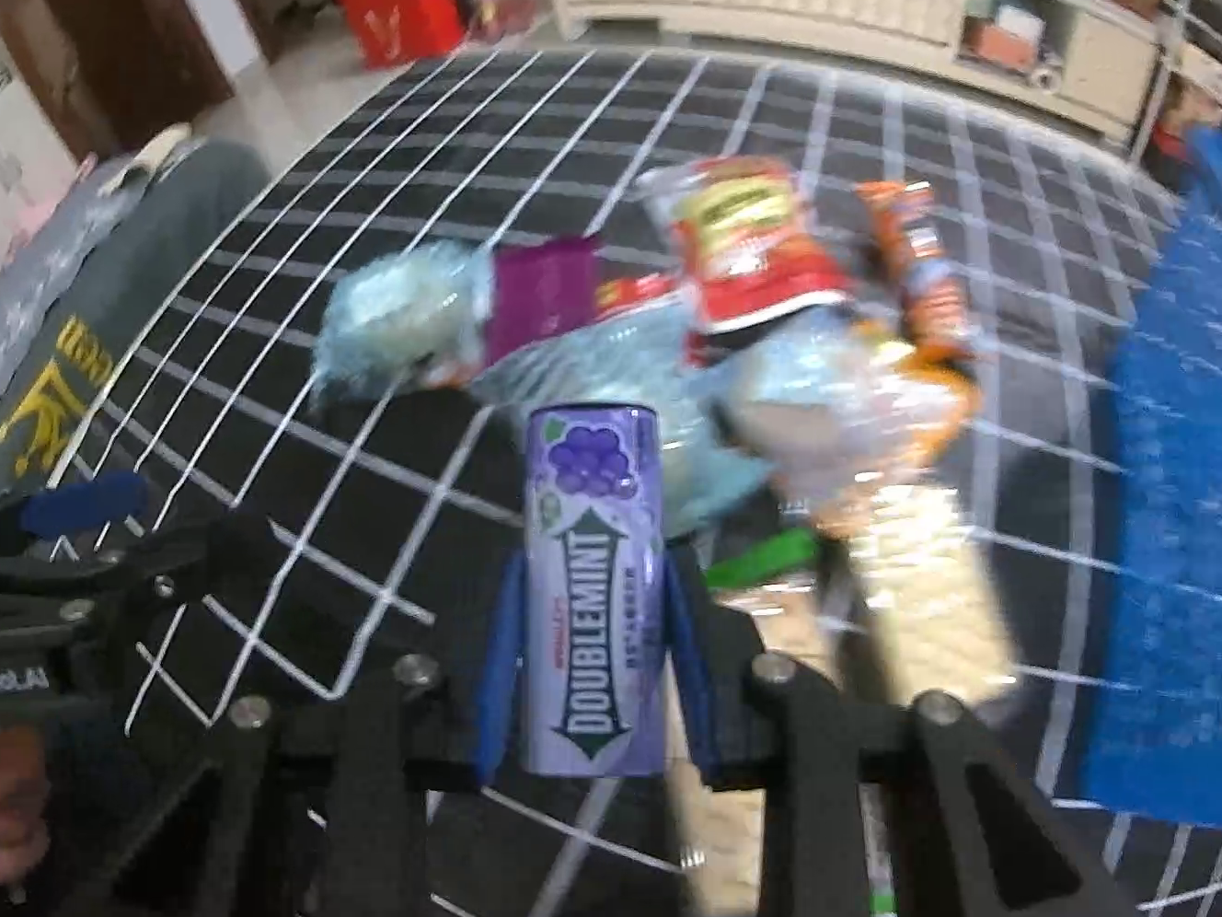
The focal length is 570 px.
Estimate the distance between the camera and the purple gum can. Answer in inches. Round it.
4 inches
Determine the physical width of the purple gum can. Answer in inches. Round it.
1 inch
